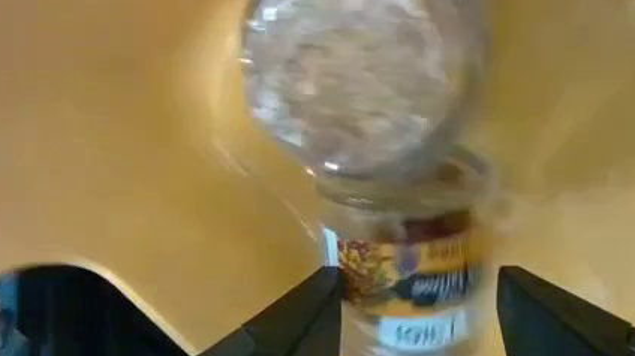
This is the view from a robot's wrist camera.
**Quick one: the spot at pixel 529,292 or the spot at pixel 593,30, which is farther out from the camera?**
the spot at pixel 593,30

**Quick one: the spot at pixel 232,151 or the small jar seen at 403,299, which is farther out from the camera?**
the spot at pixel 232,151

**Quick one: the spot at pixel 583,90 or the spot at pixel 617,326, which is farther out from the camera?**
the spot at pixel 583,90

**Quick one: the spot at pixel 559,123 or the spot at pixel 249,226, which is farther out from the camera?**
the spot at pixel 249,226

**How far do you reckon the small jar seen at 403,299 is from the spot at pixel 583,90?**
about 7.0cm

